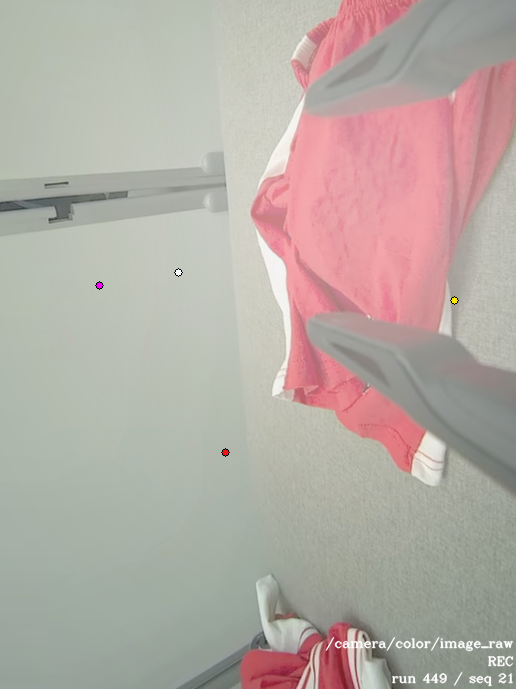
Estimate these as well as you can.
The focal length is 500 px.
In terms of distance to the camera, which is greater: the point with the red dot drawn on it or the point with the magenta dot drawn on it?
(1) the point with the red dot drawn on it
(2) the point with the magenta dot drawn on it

(1)

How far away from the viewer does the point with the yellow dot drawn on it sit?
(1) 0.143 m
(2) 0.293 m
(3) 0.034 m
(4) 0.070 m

(2)

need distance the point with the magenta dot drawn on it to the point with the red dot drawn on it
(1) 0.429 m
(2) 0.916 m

(1)

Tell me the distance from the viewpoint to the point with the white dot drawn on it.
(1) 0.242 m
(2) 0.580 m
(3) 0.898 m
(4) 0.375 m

(3)

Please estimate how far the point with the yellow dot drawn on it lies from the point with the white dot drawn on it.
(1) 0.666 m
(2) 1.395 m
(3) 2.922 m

(1)

